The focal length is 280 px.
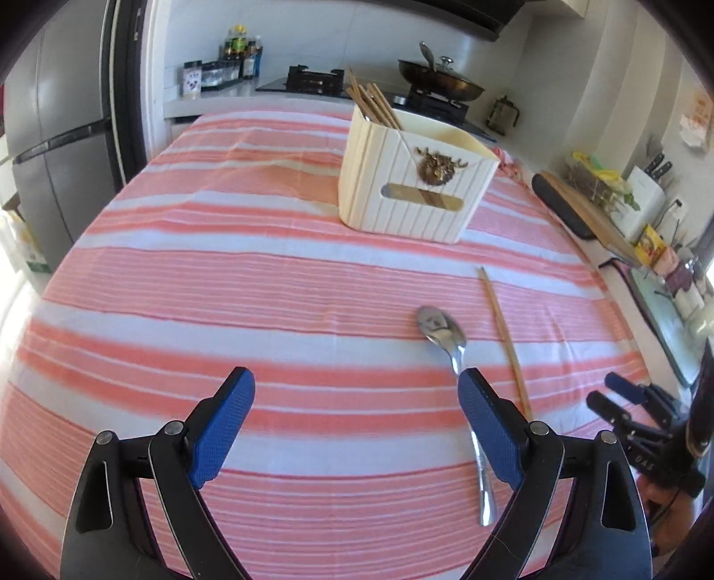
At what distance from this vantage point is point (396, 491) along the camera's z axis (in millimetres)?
141

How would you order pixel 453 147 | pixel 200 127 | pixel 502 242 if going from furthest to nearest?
1. pixel 200 127
2. pixel 502 242
3. pixel 453 147

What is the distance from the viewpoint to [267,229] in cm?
27.3

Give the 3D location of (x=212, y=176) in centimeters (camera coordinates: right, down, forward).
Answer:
(-20.1, -16.8, 32.7)

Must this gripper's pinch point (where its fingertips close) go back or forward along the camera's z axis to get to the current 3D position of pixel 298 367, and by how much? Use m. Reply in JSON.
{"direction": "forward", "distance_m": 0.057}

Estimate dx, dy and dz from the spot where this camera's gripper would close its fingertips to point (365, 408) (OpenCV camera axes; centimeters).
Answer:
(0.8, 4.3, 4.7)

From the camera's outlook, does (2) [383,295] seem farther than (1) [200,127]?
No

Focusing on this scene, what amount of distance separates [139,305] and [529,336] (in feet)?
1.262

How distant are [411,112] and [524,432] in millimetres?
830

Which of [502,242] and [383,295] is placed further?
[502,242]

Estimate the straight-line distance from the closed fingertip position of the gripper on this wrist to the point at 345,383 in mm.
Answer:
63

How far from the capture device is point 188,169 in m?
0.337

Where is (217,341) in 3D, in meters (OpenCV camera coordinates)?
(-0.102, 0.034, 0.185)

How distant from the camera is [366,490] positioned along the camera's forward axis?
139 mm

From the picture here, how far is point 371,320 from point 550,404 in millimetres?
197

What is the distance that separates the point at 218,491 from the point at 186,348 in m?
0.105

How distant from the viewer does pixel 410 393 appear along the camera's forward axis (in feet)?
0.628

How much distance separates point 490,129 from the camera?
0.981m

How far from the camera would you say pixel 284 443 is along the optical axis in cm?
15.1

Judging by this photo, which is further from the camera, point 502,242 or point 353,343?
point 502,242

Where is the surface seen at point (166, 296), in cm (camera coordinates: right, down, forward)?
(-16.1, 0.1, 19.7)

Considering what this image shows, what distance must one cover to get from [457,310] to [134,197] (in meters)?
0.435

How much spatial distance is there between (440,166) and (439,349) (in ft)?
0.574

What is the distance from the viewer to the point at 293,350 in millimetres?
196

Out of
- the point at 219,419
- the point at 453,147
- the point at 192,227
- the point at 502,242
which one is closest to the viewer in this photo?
the point at 219,419

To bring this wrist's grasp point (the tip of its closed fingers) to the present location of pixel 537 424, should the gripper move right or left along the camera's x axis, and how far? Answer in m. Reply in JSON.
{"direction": "right", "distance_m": 0.059}

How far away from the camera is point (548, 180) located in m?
0.536
